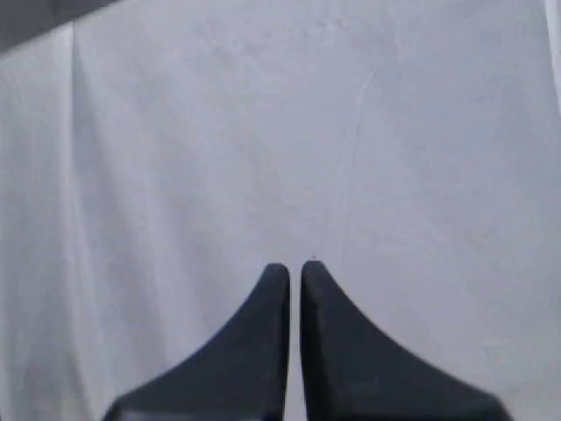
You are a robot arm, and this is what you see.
Q: Assess if the spot at pixel 321,286 is at a larger distance from the camera than the spot at pixel 223,24. Yes or no?
A: no
Q: Give the depth of the spot at pixel 268,331 relative to the camera. [mm] Digits only.
A: 80
Q: Estimate the camera's range to the spot at pixel 252,39. [mm] Digits only.
A: 436
Q: Please tell me the depth of the spot at pixel 378,153 as seen from the camera. [mm] Digits only.
A: 396
Q: Pick the nearer of the spot at pixel 508,113 and the spot at pixel 281,42.
A: spot at pixel 508,113
